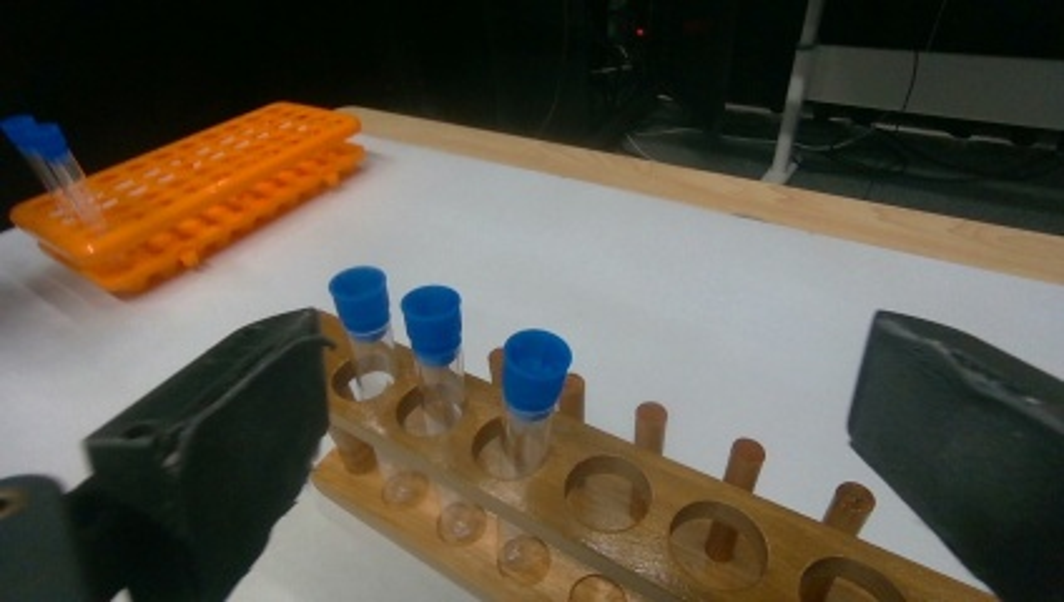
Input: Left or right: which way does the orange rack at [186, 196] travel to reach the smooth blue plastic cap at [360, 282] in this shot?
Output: right
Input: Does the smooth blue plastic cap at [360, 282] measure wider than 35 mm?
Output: No
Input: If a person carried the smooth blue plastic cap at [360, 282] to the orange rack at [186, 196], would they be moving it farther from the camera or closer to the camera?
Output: farther
